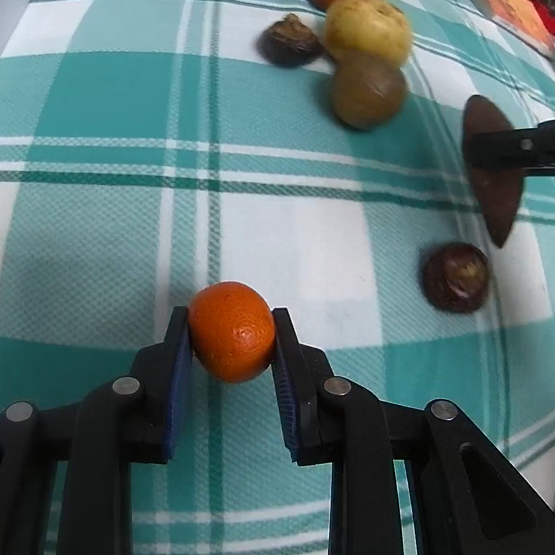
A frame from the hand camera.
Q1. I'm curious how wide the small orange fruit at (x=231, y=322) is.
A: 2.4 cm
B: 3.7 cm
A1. A

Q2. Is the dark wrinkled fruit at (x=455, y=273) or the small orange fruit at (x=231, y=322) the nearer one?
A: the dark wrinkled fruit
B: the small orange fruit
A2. B

